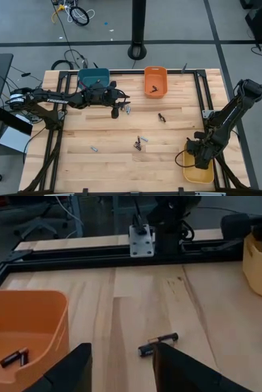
Report the distance the dark battery at x=12, y=357 lies ahead of the fingertips along the gripper's heading. I need it in meters.
=> 0.224 m
The dark battery at x=12, y=357 — how much sideways and how much up or down to line up (meters)?
=> Left by 0.130 m, down by 0.134 m
